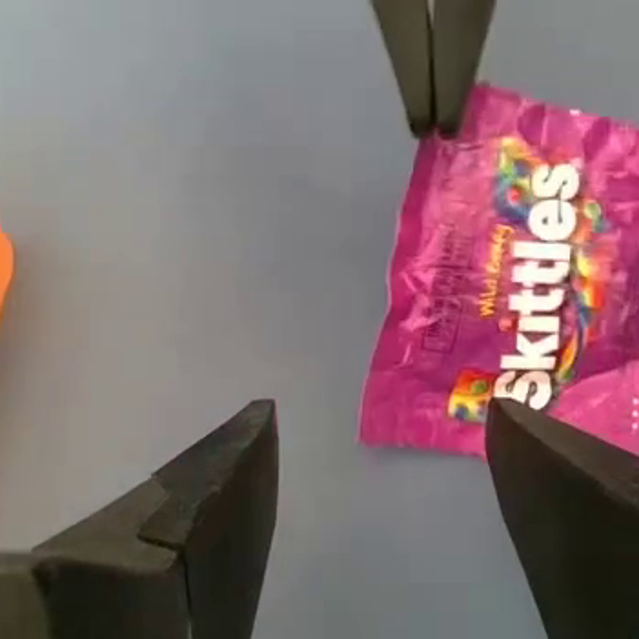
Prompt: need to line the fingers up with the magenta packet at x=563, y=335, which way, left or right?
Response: Right.

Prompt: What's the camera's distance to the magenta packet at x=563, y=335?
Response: 140mm.

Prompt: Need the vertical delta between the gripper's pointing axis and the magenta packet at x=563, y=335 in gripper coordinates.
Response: 7mm up.

